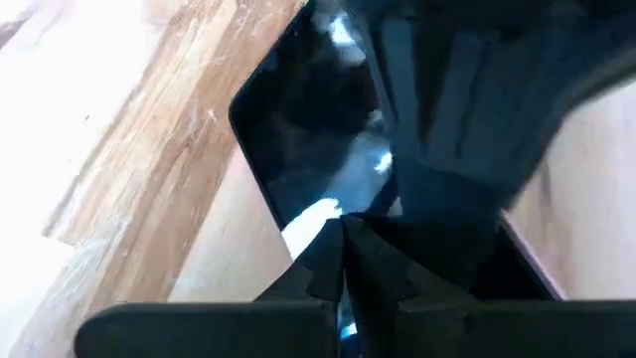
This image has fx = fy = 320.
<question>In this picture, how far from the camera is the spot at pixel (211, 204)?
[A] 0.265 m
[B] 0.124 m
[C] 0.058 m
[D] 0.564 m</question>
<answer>[B] 0.124 m</answer>
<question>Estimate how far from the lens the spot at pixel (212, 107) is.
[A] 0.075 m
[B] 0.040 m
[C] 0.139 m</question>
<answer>[C] 0.139 m</answer>
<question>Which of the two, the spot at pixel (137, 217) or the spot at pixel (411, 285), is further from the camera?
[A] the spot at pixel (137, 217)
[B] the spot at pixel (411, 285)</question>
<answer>[A] the spot at pixel (137, 217)</answer>
